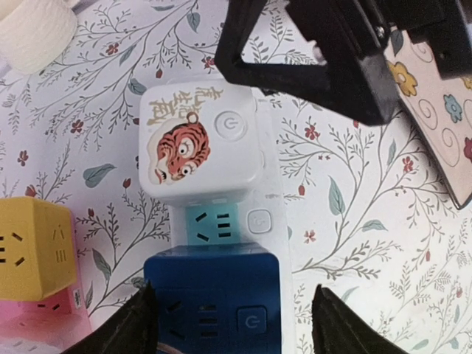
**Question:** If this photo were mirrored side-to-side, on which side of centre would the pink socket block at <54, 321> be: right or left?
**Answer:** right

**Question:** If the photo were rotated 90 degrees clockwise, which would be further left: the yellow cube at <37, 243> or the tiger cube at <200, 155>?
**Answer:** the yellow cube

**Question:** If this photo were mirrored left-to-right, would the tiger cube at <200, 155> then appear to the right of the pink socket block at <54, 321>?
**Answer:** no

**Question:** One statement says the yellow cube at <37, 243> is right of the image centre; another says it is left. Which should be rejected, the second or the first?
**Answer:** the first

**Question:** To tow the tiger cube at <200, 155> over to the yellow cube at <37, 243>, which way should the robot drag it, left or right?
**Answer:** left

**Question:** Suppose the photo is turned upside down. Does the yellow cube at <37, 243> end up nearer the top than the pink socket block at <54, 321>?
**Answer:** no

